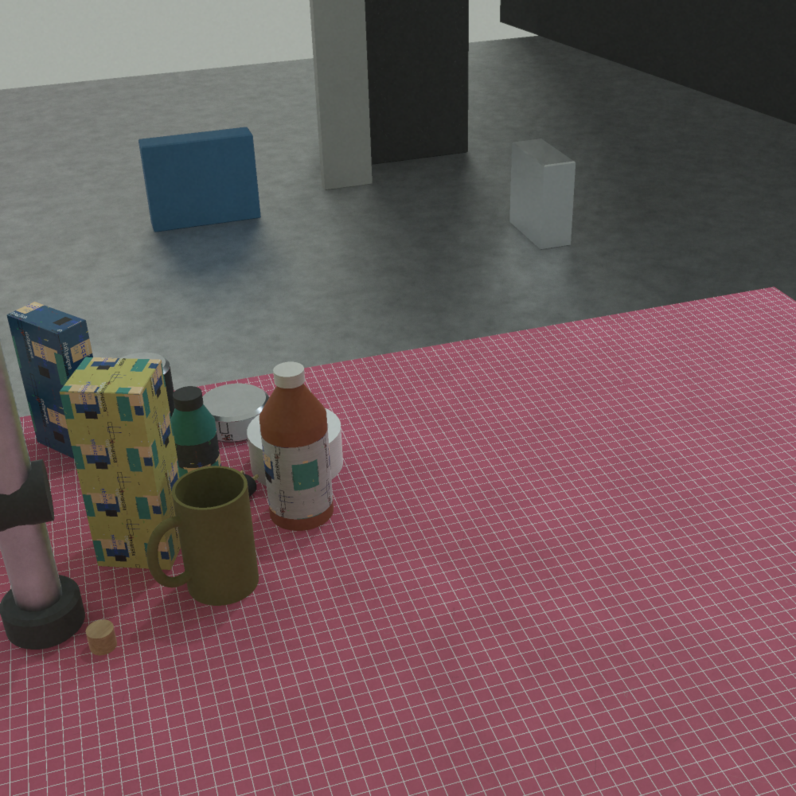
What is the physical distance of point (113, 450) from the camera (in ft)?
3.200

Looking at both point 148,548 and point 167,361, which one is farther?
point 167,361

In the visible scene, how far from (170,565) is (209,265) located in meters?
2.279

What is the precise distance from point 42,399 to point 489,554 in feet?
1.757

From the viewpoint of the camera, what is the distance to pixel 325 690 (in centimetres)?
90.3

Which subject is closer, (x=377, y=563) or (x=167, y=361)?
(x=377, y=563)

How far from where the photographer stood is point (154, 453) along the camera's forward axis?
0.983m

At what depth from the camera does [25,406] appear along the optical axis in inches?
99.74

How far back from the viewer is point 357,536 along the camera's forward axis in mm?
1081

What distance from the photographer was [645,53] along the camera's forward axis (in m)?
4.999

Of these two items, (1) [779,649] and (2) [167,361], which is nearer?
(1) [779,649]

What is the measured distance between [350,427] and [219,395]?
0.161 m

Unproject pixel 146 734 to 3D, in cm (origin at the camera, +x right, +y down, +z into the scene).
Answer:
(-20.6, 27.5, 86.7)

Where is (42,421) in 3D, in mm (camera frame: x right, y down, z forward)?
(-409, 27, 1221)

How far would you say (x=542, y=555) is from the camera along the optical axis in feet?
3.439

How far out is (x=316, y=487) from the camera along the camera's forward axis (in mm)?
1073

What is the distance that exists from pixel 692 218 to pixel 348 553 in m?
2.689
